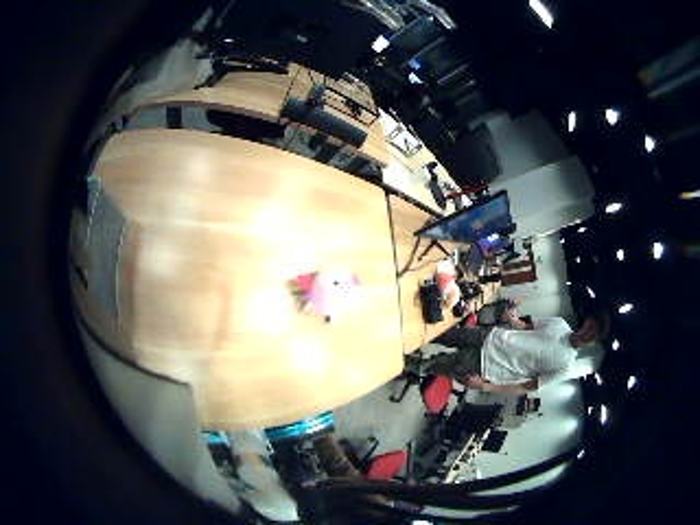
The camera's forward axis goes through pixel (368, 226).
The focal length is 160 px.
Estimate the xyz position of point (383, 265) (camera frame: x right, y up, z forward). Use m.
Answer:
(0.066, -0.079, 0.587)

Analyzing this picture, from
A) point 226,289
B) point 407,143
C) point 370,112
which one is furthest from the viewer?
point 407,143

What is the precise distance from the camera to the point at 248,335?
0.273 m

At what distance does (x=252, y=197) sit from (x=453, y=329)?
58.09 inches

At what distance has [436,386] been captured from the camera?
3.229ft

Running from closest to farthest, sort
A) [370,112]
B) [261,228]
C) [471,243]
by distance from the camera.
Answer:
[261,228] < [370,112] < [471,243]

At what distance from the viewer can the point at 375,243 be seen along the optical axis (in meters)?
0.585

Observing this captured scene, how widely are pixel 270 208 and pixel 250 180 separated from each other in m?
0.096

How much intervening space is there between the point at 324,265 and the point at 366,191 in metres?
0.346

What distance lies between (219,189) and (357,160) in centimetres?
103.4

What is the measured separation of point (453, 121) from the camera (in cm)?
180.9

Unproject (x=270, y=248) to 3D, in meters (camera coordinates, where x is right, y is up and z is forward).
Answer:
(-0.226, -0.010, 0.356)

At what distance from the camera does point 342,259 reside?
0.481 meters

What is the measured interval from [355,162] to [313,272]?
1032mm

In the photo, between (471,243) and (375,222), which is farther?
(471,243)

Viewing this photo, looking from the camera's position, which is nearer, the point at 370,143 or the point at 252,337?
the point at 252,337

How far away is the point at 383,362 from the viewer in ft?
1.563

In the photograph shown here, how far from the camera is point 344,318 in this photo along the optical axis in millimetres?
435

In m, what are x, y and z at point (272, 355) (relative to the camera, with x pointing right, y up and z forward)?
(-0.208, -0.248, 0.291)

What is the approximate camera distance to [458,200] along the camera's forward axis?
155.6cm

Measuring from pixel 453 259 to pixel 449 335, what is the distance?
1.964 feet

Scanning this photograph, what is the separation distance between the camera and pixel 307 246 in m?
0.421

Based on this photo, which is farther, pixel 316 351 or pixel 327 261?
pixel 327 261
